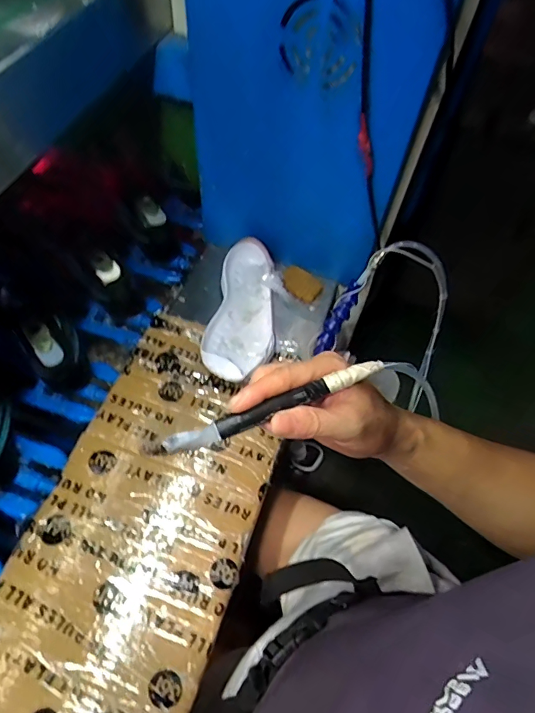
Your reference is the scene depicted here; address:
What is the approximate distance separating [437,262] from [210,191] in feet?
1.19

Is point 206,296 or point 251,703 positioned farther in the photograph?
point 206,296

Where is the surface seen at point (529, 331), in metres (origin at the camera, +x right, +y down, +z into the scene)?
(0.810, -0.077, 1.397)

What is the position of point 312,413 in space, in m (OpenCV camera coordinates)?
(0.031, 0.040, 0.316)

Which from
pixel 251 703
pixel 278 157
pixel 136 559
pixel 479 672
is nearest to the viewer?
pixel 479 672

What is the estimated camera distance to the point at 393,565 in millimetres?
518

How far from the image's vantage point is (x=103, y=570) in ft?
1.63

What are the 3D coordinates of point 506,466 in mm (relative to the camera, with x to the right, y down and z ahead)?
(203, 93, 383)

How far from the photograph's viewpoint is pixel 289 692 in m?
0.33

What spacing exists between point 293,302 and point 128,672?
0.51m

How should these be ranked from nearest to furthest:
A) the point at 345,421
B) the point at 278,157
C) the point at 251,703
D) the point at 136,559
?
the point at 345,421 → the point at 251,703 → the point at 136,559 → the point at 278,157

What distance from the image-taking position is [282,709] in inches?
12.53

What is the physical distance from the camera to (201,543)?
0.52 meters

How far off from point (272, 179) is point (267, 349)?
0.822 feet

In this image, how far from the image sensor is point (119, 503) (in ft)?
1.76

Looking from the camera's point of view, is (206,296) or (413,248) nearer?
(413,248)

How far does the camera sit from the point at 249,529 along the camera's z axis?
0.54 meters

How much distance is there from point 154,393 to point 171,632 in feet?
0.92

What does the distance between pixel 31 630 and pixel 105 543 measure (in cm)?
10.1

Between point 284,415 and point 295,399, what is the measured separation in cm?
1.6

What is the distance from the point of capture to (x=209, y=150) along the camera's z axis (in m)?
0.65

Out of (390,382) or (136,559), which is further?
(390,382)

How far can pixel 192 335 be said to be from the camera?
0.67m
